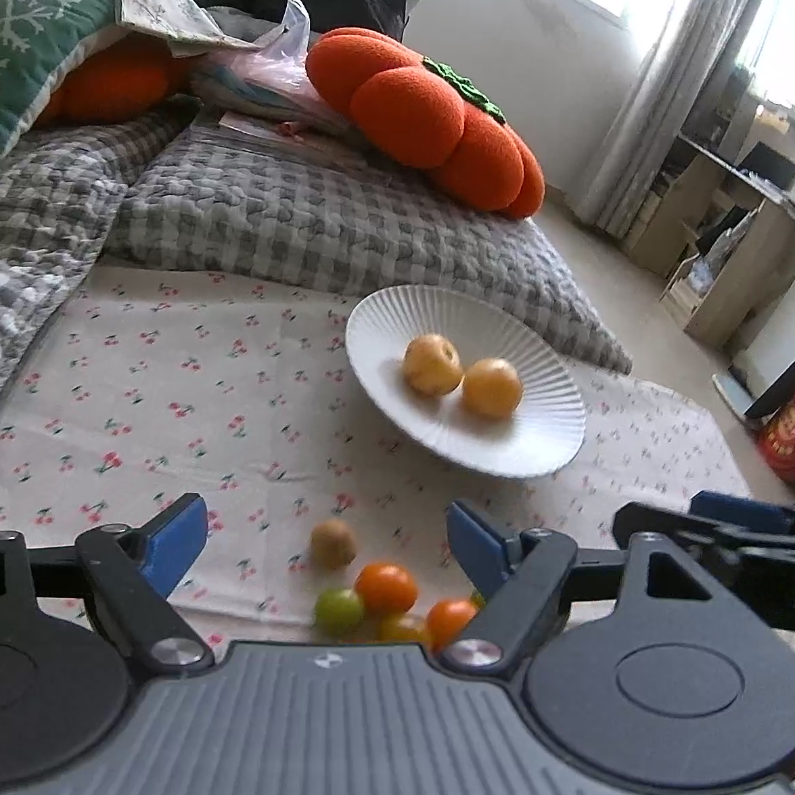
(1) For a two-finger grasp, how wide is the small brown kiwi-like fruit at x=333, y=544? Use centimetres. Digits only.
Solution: 2.7
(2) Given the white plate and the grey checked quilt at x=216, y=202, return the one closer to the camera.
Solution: white plate
